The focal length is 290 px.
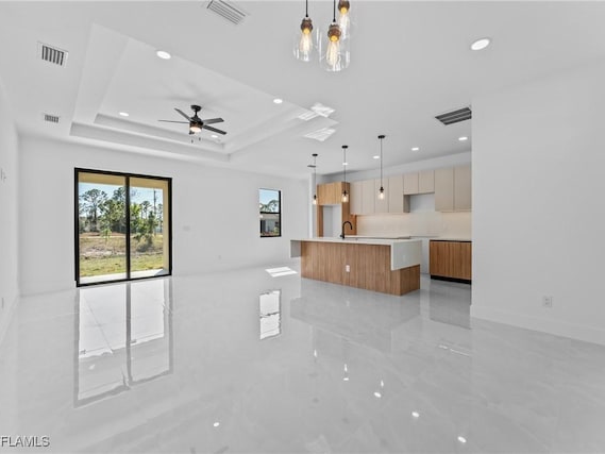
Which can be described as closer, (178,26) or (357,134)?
(178,26)

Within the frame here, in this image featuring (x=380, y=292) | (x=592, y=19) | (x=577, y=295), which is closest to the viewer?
(x=592, y=19)

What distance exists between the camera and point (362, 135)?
511 cm

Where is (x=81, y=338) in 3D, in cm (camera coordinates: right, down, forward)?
(-232, 118, 315)

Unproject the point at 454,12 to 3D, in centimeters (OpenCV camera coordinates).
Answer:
(115, -162, 211)

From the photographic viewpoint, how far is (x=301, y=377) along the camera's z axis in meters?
2.22

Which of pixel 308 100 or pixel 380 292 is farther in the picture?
pixel 380 292

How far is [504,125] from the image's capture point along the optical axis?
3.27 meters

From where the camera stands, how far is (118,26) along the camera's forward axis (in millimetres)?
2365

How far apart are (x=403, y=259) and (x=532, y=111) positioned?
2.60m

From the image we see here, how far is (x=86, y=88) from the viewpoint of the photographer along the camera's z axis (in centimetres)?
367

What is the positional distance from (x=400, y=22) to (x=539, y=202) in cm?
240

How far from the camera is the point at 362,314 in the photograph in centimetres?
377

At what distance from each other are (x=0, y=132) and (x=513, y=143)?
585cm

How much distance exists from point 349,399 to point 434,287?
4.04m

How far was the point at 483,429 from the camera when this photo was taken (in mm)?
1618

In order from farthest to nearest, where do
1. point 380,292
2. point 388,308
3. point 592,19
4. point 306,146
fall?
point 306,146
point 380,292
point 388,308
point 592,19

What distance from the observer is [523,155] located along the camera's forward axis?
10.3 feet

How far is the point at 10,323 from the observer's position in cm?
365

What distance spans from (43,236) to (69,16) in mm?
4606

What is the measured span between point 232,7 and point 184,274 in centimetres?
601

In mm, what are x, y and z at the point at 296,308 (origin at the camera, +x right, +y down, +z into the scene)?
(-79, 1153, 4059)

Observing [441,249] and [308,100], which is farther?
[441,249]
